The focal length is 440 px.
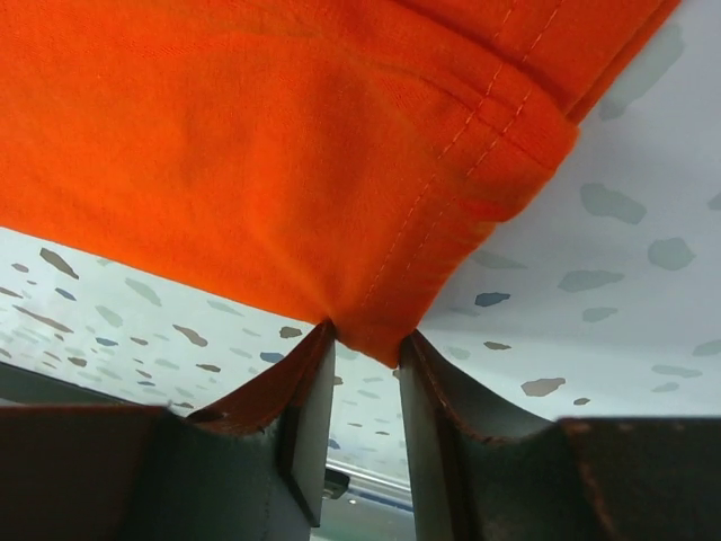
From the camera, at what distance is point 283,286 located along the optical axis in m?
0.143

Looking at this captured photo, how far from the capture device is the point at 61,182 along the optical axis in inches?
4.99

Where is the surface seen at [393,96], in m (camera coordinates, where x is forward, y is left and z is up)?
(0.082, -0.005, 0.034)

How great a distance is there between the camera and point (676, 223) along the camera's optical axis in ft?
0.316

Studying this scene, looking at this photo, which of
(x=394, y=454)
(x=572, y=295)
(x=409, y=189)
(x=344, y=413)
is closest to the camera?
(x=409, y=189)

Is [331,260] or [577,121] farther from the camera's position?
[331,260]

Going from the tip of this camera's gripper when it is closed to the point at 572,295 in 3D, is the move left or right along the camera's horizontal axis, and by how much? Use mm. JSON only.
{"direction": "right", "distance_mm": 58}

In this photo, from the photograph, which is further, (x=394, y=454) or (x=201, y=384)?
(x=394, y=454)

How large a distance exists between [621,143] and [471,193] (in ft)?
0.097

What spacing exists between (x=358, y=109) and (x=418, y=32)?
2.1 centimetres

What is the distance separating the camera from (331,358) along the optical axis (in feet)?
0.420

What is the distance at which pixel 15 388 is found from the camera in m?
0.377

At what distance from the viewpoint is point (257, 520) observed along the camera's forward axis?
0.197 feet

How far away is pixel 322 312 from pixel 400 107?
79 millimetres

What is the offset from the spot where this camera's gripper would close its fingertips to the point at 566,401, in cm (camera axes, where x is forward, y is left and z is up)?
(2.6, -8.0, -3.2)

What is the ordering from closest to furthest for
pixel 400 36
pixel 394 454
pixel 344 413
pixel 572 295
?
pixel 400 36 < pixel 572 295 < pixel 344 413 < pixel 394 454

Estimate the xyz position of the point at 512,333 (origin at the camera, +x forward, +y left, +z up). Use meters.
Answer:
(0.145, -0.047, -0.018)

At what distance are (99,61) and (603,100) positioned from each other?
10.2cm

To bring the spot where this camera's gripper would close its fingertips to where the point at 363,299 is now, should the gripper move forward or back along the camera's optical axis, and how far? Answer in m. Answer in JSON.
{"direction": "back", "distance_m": 0.020}

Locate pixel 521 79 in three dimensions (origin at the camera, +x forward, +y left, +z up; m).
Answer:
(0.074, -0.025, 0.033)

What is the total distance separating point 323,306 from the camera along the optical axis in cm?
14.2

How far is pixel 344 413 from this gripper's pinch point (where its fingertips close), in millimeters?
115

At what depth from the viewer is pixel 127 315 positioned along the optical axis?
0.687ft

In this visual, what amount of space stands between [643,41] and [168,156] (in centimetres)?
10.2

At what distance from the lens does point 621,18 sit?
0.214ft

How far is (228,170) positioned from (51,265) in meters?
0.126

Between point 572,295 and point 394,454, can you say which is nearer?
point 572,295
